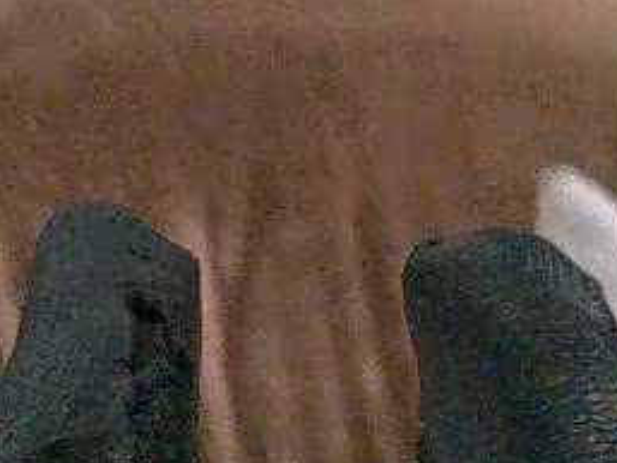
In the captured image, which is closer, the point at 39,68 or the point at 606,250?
the point at 606,250

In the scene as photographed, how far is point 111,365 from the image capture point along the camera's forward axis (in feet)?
0.232

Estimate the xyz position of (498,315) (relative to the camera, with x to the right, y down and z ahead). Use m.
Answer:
(0.015, 0.006, 0.078)

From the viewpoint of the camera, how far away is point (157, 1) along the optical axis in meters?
0.509

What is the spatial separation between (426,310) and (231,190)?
40.1 cm

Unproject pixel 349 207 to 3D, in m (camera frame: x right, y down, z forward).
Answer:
(0.020, -0.012, 0.480)

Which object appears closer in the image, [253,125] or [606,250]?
[606,250]

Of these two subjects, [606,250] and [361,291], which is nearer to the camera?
[606,250]

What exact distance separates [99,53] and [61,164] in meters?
0.061

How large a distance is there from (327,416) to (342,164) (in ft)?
0.423

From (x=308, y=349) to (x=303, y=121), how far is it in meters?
0.114

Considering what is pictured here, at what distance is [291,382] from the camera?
50.2 centimetres

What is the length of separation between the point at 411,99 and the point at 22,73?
20.1cm

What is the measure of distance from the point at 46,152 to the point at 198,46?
0.310 feet

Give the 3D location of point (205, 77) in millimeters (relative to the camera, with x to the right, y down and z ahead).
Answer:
(-52, -78, 490)

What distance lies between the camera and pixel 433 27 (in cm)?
48.0

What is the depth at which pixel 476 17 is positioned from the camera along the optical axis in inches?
18.84

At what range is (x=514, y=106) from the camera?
1.512 ft

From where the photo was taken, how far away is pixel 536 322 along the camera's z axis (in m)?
0.077

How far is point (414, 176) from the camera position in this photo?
18.58 inches

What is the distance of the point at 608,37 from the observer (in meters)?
0.461
